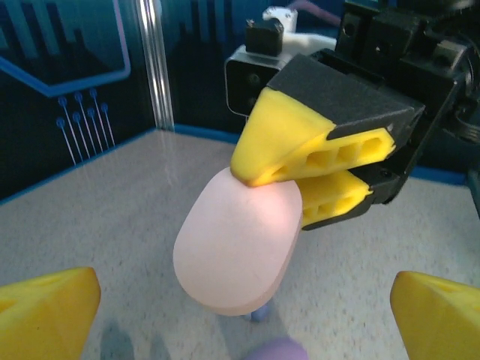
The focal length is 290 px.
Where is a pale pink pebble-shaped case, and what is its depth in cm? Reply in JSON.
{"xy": [237, 236], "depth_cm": 10.1}
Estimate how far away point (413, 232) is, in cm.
40.7
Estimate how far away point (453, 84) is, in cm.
10.9
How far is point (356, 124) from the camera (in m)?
0.10
